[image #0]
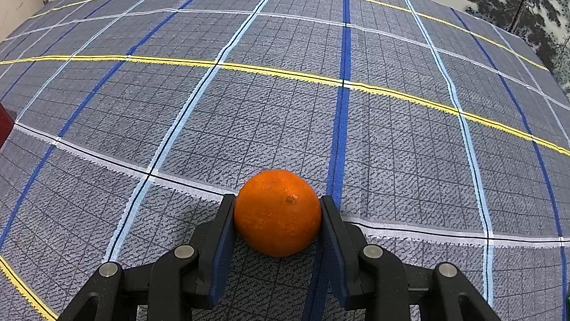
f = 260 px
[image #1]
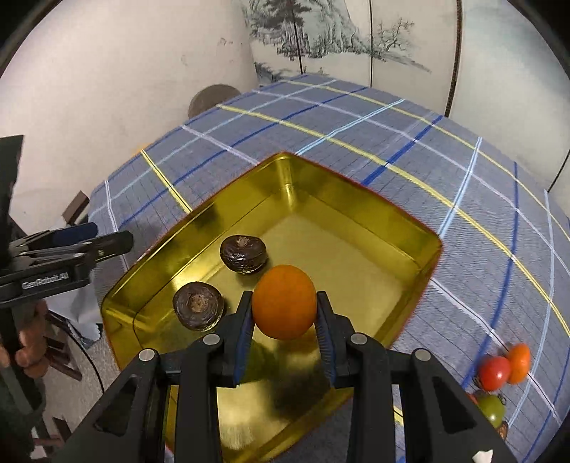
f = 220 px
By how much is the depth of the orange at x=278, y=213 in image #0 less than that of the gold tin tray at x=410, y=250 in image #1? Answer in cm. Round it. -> 7cm
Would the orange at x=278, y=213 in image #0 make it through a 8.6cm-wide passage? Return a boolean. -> true
